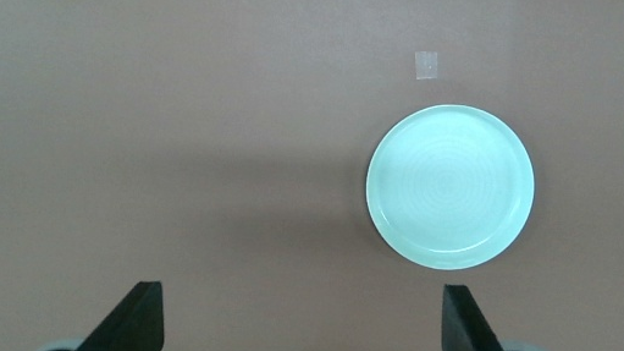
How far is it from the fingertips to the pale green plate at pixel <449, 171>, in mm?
394 millimeters, roughly.
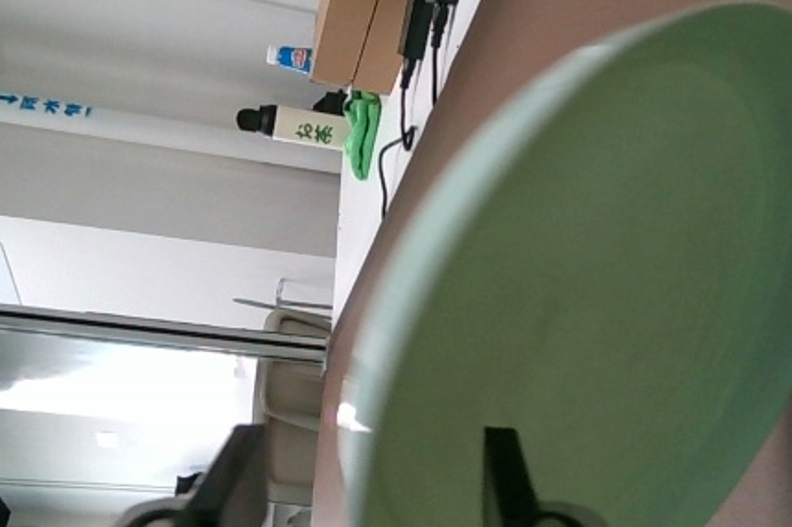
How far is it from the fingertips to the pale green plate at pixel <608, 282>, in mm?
71 millimeters, roughly.
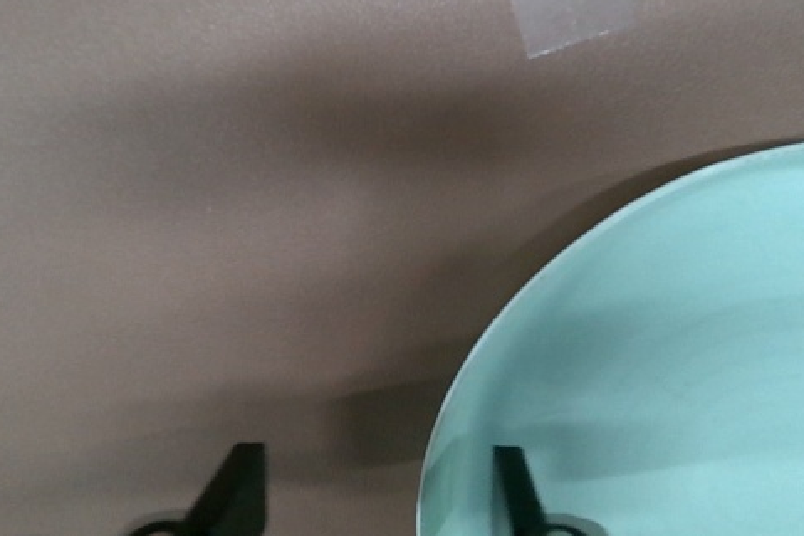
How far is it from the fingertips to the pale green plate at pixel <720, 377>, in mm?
89 millimeters, roughly.
